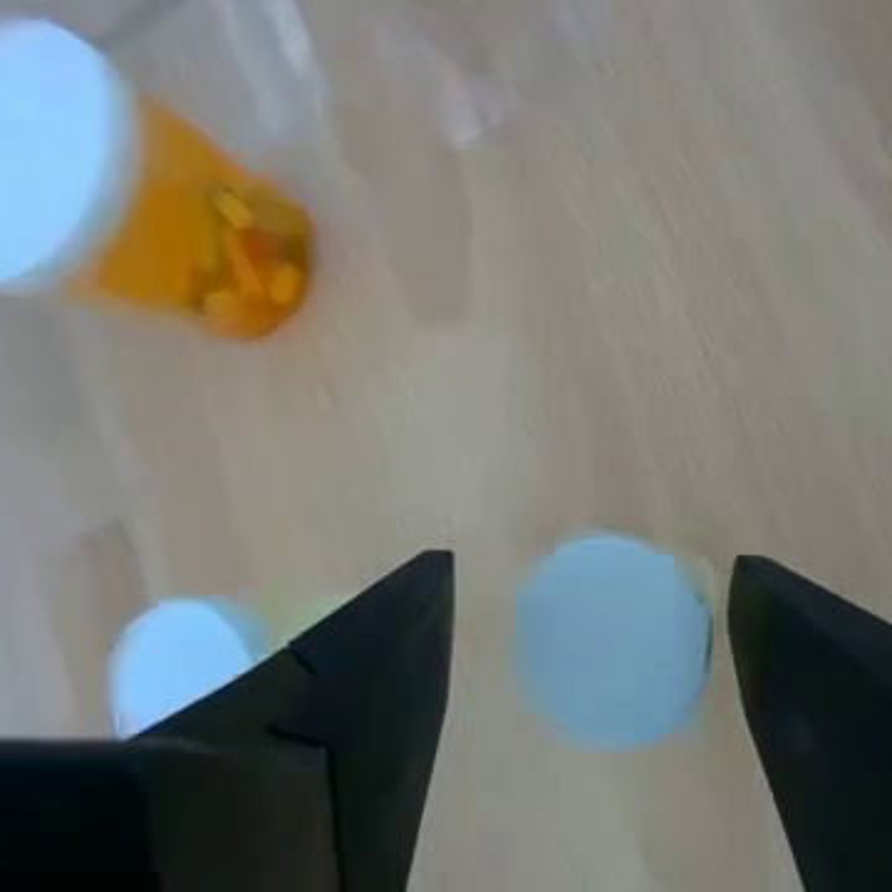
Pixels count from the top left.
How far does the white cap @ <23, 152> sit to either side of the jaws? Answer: Around 9.4 centimetres left.
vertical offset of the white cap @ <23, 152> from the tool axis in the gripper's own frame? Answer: You'd move 5.7 centimetres up.
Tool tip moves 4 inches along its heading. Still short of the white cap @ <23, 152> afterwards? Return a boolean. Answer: False
